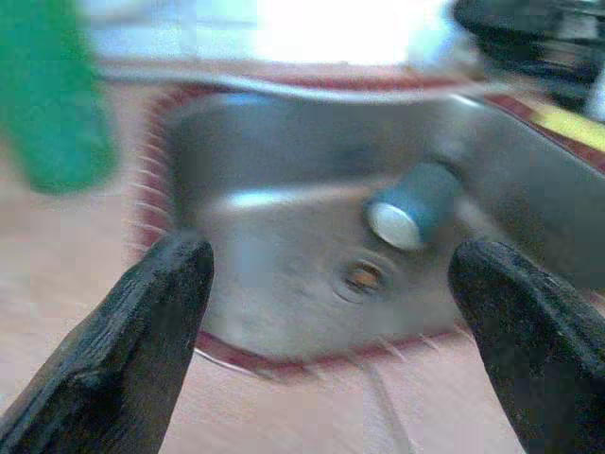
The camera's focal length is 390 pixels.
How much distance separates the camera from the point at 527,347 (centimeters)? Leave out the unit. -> 7.3
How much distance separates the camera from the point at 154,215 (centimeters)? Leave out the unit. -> 22.6
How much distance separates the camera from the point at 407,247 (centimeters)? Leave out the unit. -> 44.1
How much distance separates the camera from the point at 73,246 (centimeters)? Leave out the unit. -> 19.7
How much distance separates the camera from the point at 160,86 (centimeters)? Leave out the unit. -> 36.5
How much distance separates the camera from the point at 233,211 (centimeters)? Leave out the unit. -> 44.9
